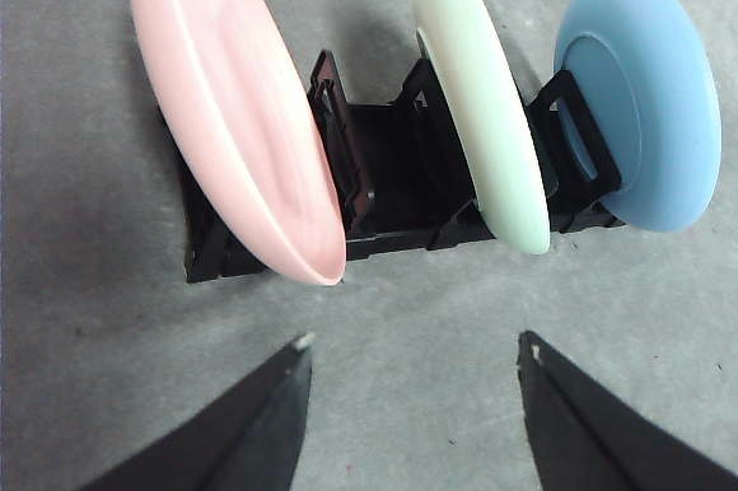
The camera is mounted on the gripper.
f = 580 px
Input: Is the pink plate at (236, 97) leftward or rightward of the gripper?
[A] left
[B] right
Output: [A]
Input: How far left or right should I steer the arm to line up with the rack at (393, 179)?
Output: Left: 0.018 meters.
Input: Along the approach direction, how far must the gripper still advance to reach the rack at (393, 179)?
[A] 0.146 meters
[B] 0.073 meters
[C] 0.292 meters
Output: [C]
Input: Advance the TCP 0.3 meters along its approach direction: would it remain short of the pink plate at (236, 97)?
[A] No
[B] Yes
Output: [A]
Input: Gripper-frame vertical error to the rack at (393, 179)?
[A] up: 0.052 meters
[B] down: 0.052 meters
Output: [B]
